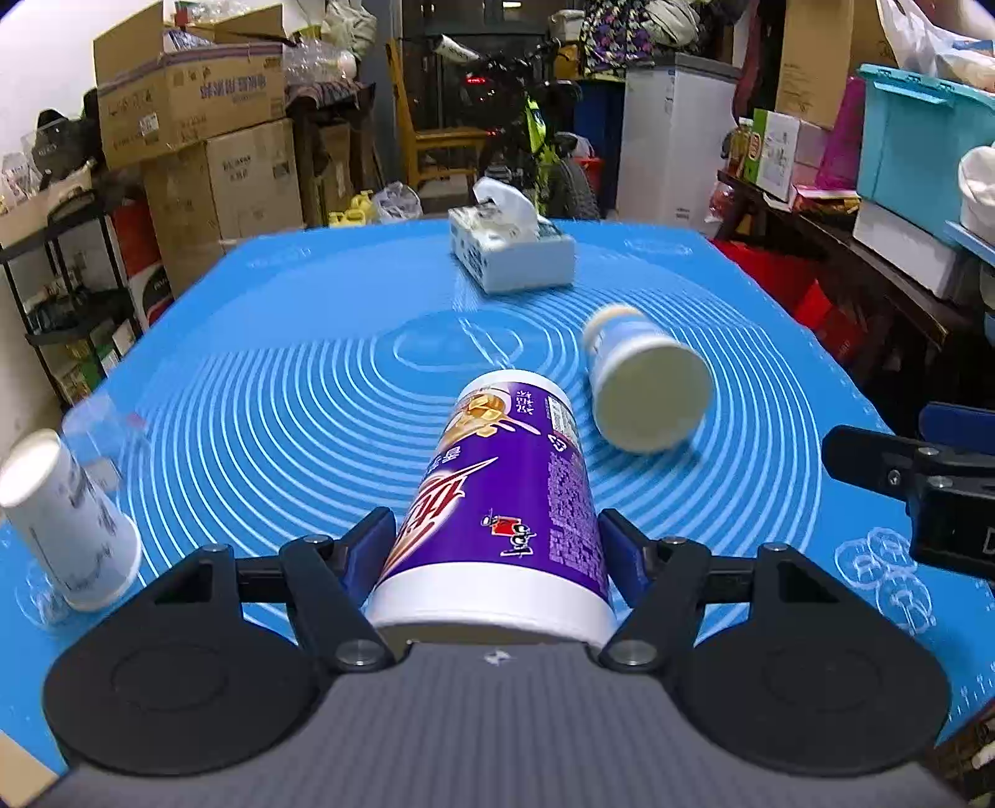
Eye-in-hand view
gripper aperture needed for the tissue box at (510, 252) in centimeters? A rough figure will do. 8 cm.
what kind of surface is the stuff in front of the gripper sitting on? It's a table with a bright blue covering patterned with thin white curved lines.
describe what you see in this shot A black and grey gripper holds a purple and white cup over a blue table with other cups and a tissue box, in a cluttered room with boxes and a bike at the back.
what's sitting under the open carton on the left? another cardboard box
